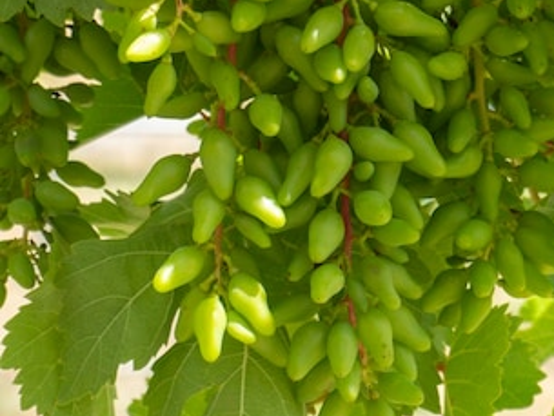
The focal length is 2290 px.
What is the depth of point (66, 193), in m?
0.735
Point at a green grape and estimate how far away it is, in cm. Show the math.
Pixel: (218, 162)
Edges: (213, 128), (224, 200)
Span in pixels = sqrt((224 - 213)^2 + (200 - 128)^2) = 73 px
Actual span ≈ 2.1 cm
Distance from the camera = focal length * actual span / span in pixels = 2290 * 2.1 / 73 = 65.9 cm
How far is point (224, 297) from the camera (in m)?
0.668
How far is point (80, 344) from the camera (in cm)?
71.3
